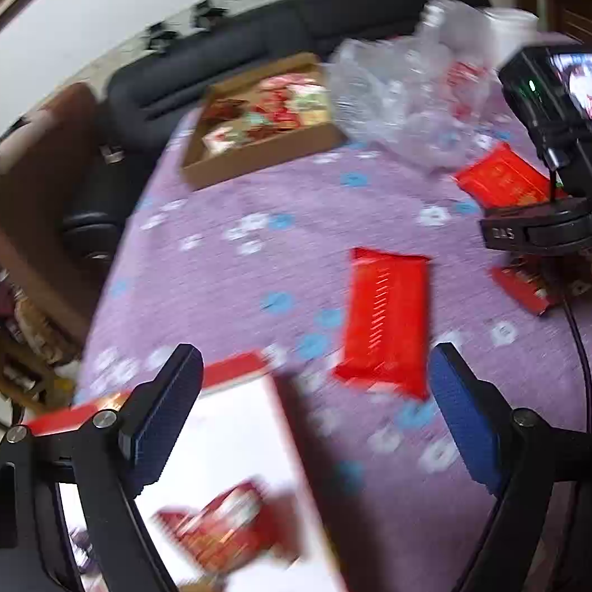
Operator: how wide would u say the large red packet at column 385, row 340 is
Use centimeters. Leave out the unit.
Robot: 5.2
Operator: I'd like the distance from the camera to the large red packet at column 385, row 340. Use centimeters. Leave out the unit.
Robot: 20.5
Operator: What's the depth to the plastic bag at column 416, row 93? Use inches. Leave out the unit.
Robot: 13.5
